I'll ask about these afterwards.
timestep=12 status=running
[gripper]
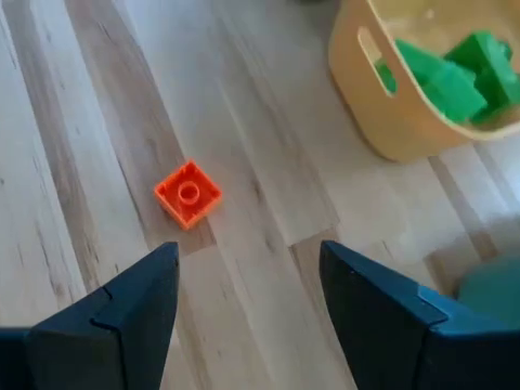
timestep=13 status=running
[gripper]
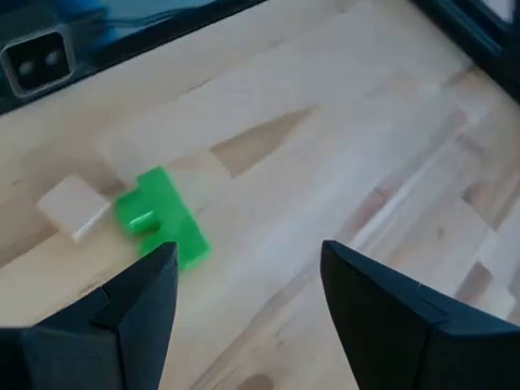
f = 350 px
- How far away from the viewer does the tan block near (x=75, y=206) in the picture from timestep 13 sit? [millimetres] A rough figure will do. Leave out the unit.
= 204
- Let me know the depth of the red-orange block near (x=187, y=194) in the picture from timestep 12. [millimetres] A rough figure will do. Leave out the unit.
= 224
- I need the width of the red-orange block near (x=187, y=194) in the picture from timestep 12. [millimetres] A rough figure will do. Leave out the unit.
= 34
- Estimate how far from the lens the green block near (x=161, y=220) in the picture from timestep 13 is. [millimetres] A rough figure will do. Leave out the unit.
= 216
